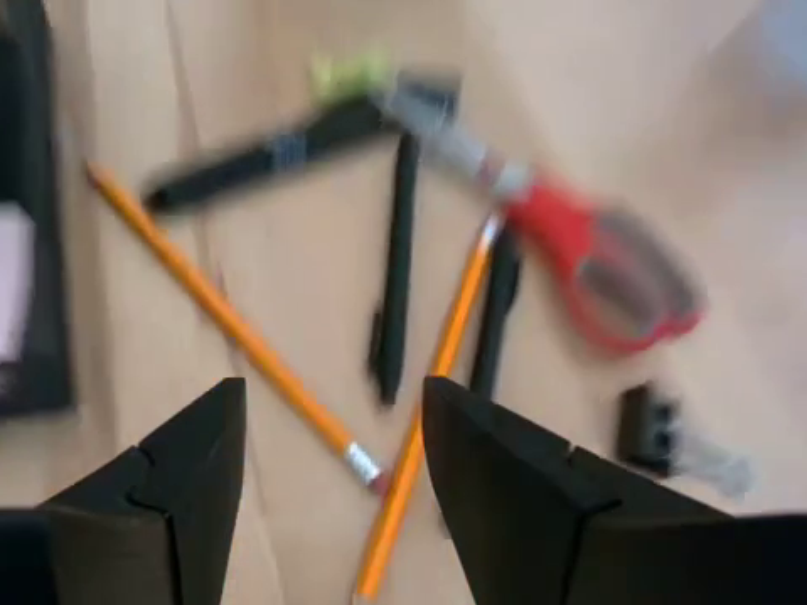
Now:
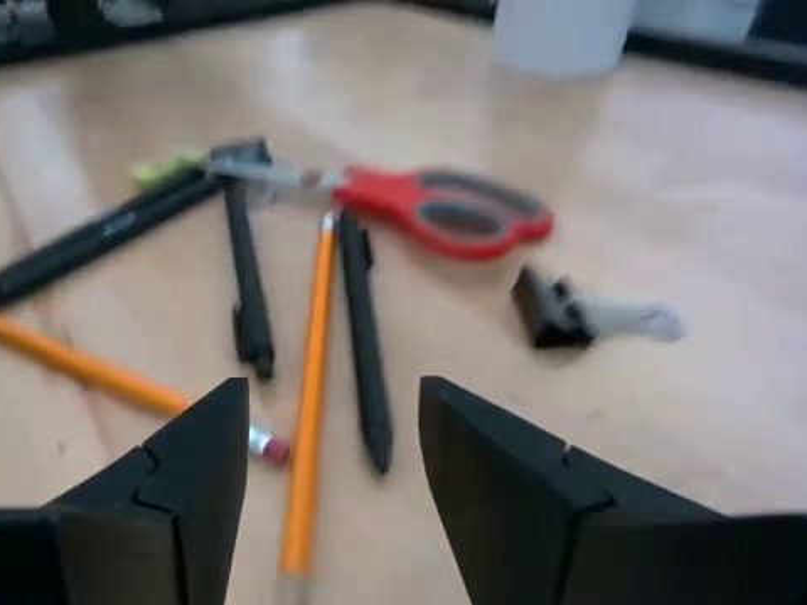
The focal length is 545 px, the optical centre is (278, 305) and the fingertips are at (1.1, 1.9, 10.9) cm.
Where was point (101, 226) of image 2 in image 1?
[272, 153]
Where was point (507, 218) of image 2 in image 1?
[660, 310]
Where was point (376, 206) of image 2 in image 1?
[543, 240]
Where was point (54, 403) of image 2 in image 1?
[203, 352]
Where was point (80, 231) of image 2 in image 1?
[247, 150]
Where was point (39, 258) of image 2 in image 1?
[206, 175]
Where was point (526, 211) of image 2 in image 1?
[679, 305]
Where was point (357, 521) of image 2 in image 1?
[422, 561]
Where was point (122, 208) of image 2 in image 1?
[293, 127]
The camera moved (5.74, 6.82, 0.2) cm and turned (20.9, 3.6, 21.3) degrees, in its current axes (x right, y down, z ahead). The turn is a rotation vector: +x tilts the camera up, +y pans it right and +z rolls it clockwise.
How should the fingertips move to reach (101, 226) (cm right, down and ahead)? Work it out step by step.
In image 1: (272, 153)
Lens distortion: small
With the camera's turn undone = (272, 153) rotated by (-20.9, -3.6, -21.3) degrees = (222, 370)
Parallax in y = 370 - 226 = 144 px
Pixels from centre = 370 - 305 = 65 px
Depth = (focal length * move down - pixels from centre * move ahead) / parallax = (545 * 6.82 - 65 * 0.2) / 144 = (3716.9 - 13) / 144 = 3703.9 / 144 = 25.7 cm
Right of the camera = (x - centre x) * depth / focal length = (101 - 278) * 25.7 / 545 = -8.3 cm
Down from the camera = (y - centre y) * depth / focal length = (226 - 305) * 25.7 / 545 = -3.7 cm
From the fingertips = (right, down, depth) - fingertips = (-8.3, -3.7, 25.7) - (1.1, 1.9, 10.9) = (-9.4, -5.6, 14.8) cm
Is that point where the fingertips would close? no
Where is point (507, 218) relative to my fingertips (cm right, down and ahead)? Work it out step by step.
In image 1: (660, 310)
Lens distortion: small
With the camera's turn undone = (660, 310) rotated by (-20.9, -3.6, -21.3) degrees = (632, 373)
Parallax in y = 373 - 218 = 155 px
Pixels from centre = 373 - 305 = 68 px
Depth = (focal length * move down - pixels from centre * move ahead) / parallax = (545 * 6.82 - 68 * 0.2) / 155 = (3716.9 - 13.6) / 155 = 3703.3 / 155 = 23.9 cm
Right of the camera = (x - centre x) * depth / focal length = (507 - 278) * 23.9 / 545 = 10.0 cm
Down from the camera = (y - centre y) * depth / focal length = (218 - 305) * 23.9 / 545 = -3.8 cm
From the fingertips = (right, down, depth) - fingertips = (10.0, -3.8, 23.9) - (1.1, 1.9, 10.9) = (8.9, -5.7, 13.0) cm
Is that point where the fingertips would close? no
